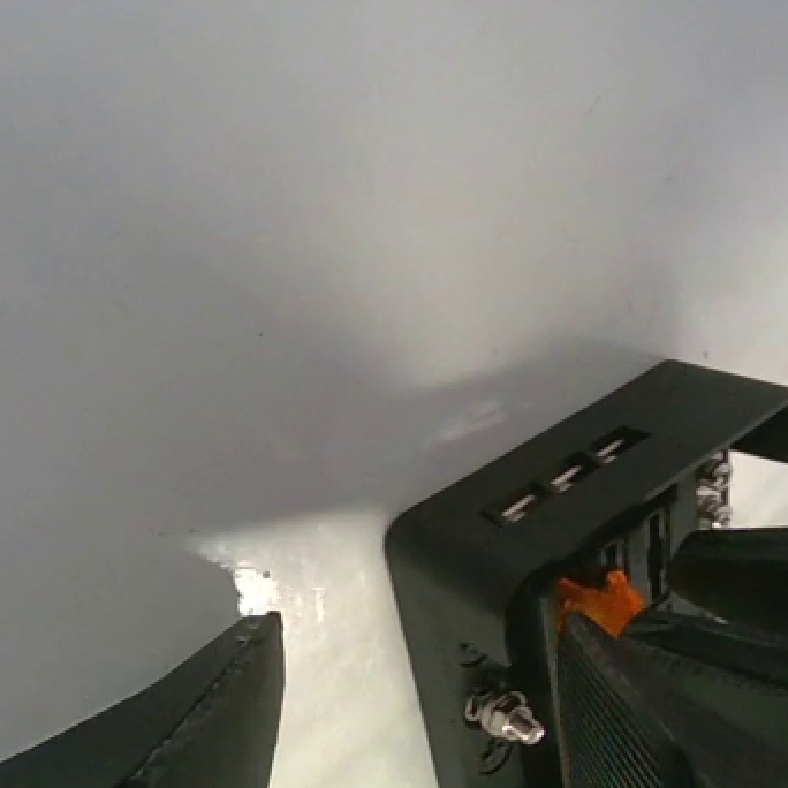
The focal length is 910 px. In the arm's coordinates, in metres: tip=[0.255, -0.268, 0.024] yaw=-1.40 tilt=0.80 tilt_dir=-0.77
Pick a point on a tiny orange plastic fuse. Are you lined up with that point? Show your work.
Tiny orange plastic fuse: pixel (611, 604)
Going straight down, the gripper lands at: (329, 589)
Gap right in the image ≈ 0.039 m
Gap up in the image ≈ -0.004 m
Image right, in the arm's axes = (cos(yaw), sin(yaw)) = (cos(-1.40), sin(-1.40)) = (0.170, -0.985)
Image up, in the arm's axes = (-sin(yaw), cos(yaw)) = (0.985, 0.170)
Move = gap right × image right + gap up × image up = 0.039 × (0.170, -0.985) + (-0.004) × (0.985, 0.170) = (0.003, -0.039) m
Goal = tip + move = (0.255, -0.268) + (0.003, -0.039) = (0.258, -0.307) m
Length of the move = √(0.003² + (-0.039)²) = 0.039 m
Lined up (within 0.02 m)? 0.039 ≥ 0.02, so no
